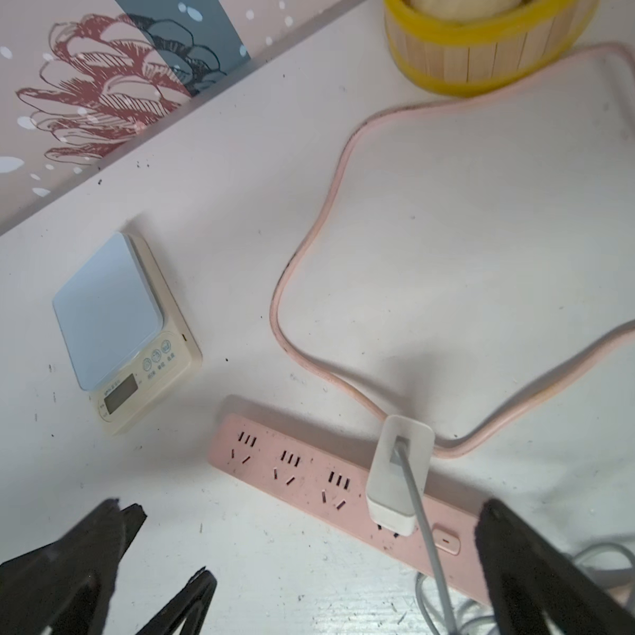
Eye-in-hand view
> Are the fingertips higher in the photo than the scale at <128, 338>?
No
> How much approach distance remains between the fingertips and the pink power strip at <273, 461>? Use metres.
0.154 metres
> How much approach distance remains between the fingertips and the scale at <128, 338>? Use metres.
0.254 metres
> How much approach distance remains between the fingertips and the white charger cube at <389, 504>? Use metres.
0.077 metres
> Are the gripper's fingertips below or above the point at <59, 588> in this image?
Above
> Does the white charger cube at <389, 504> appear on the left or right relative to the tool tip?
Right
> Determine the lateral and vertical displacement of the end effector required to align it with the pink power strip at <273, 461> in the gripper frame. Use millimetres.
23 millimetres left, then 150 millimetres down
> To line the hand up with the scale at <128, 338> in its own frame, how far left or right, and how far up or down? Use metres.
0.177 metres left, then 0.097 metres down
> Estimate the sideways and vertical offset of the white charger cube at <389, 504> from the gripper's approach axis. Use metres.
0.052 metres right, then 0.097 metres down
